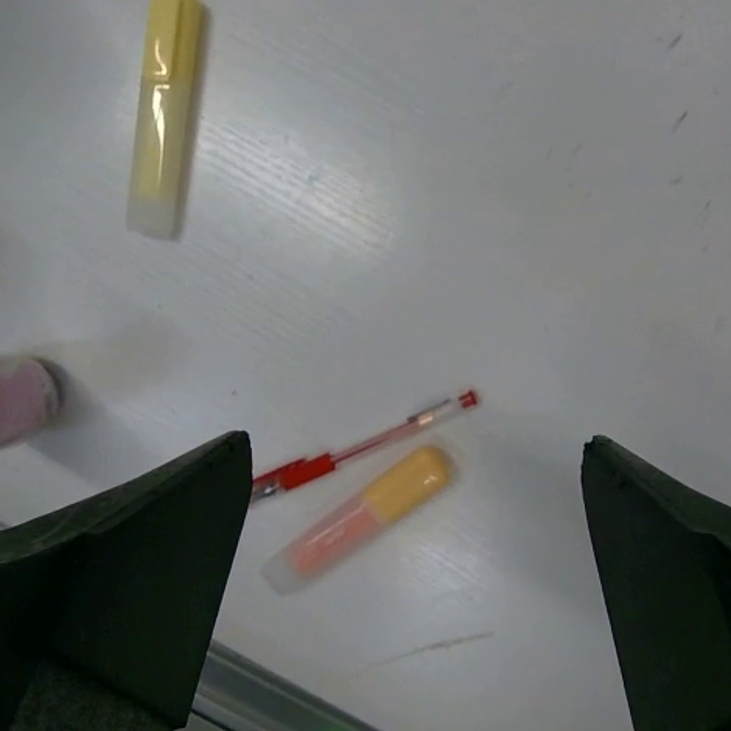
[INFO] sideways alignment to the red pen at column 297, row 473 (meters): left 0.07
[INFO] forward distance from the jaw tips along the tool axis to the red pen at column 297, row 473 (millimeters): 86
